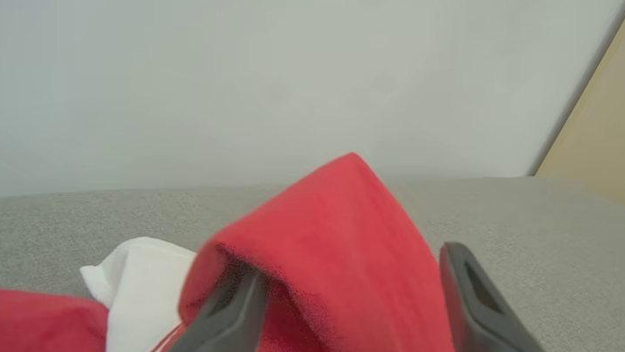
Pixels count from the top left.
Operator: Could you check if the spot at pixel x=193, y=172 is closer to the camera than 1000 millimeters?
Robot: yes
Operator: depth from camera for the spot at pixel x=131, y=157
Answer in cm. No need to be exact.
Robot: approx. 46 centimeters
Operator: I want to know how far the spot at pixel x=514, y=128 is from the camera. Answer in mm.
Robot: approx. 757 millimeters
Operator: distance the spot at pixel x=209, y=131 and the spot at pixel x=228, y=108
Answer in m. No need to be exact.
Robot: approx. 0.03 meters
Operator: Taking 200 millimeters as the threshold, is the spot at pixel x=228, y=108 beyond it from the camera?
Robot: yes
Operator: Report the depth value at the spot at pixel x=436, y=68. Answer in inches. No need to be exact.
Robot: approx. 23 inches
